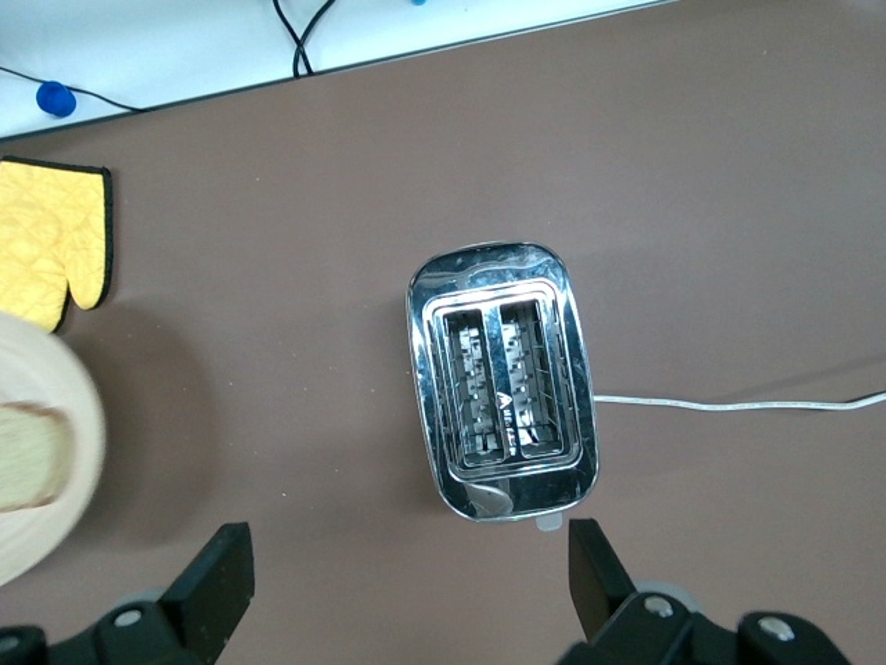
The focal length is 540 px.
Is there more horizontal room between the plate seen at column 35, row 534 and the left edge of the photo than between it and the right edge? no
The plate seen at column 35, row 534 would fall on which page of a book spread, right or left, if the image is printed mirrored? right
